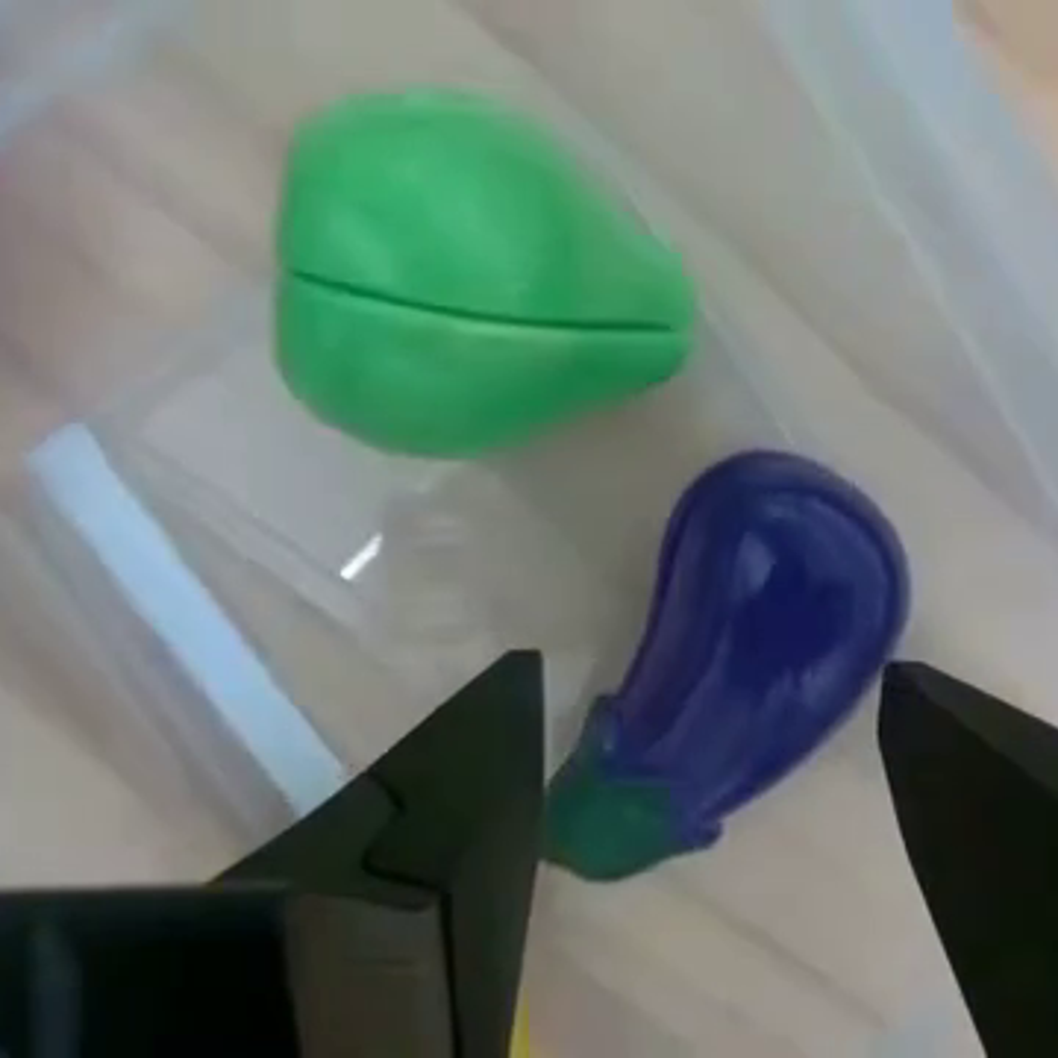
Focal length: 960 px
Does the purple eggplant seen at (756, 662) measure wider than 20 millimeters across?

yes

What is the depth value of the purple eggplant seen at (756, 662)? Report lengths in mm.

roughly 134 millimeters

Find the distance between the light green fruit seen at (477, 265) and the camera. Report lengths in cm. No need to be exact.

roughly 12 centimeters

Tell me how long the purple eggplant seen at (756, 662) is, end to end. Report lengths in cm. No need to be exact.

roughly 7 centimeters

